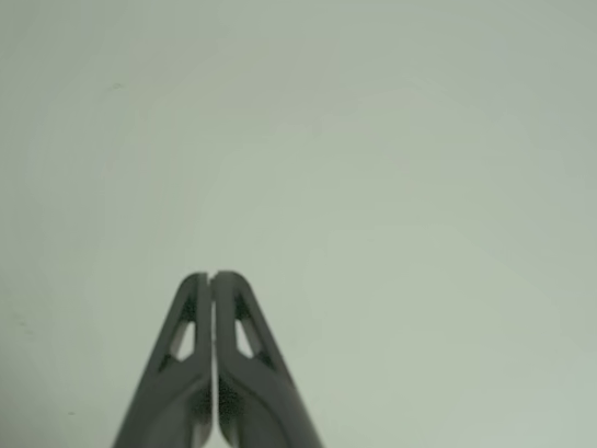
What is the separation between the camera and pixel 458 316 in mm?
820

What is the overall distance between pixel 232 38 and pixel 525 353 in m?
0.634

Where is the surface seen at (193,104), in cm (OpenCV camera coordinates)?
(-12.2, -14.0, 62.1)

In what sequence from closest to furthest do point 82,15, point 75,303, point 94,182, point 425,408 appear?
point 82,15, point 94,182, point 75,303, point 425,408

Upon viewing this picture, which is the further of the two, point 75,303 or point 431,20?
point 75,303

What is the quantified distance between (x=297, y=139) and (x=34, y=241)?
0.376 meters

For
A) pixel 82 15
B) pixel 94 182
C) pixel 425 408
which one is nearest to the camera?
pixel 82 15

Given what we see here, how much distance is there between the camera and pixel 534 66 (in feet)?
2.139

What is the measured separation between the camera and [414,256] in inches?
30.00

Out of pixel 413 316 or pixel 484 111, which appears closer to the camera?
pixel 484 111

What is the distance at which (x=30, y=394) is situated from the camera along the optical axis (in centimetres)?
81.8

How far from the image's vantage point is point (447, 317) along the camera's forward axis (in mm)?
818

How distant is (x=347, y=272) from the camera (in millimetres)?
762

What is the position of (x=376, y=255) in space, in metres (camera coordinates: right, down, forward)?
(0.102, 0.043, 0.754)

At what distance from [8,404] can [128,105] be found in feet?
1.877

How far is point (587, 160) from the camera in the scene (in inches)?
28.24

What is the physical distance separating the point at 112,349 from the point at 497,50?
0.647 metres

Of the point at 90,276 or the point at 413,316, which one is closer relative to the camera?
the point at 90,276

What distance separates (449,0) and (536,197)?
27.8 centimetres

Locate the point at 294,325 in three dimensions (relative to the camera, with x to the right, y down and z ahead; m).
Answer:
(-0.007, 0.150, 0.799)

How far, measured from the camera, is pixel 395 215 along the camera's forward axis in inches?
28.66

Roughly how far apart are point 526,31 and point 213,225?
416 mm

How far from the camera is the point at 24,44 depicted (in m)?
0.562
